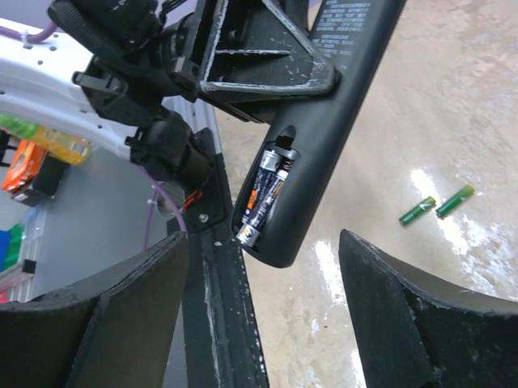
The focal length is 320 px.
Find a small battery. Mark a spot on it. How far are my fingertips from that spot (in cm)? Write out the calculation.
Where the fingertips would meet: pixel (262, 237), depth ≈ 14.9 cm
Small battery: pixel (251, 230), depth ≈ 16.4 cm
Forward = object depth - fingertip depth = 16.4 - 14.9 = 1.5 cm
Right of the fingertips ≈ -0.6 cm
Down from the fingertips ≈ -0.2 cm
Straight-line distance = √(forward² + right² + down²) = √(1.5² + (-0.6)² + (-0.2)²) = 1.6 cm
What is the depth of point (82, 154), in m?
0.764
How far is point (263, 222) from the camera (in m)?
0.162
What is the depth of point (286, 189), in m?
0.158
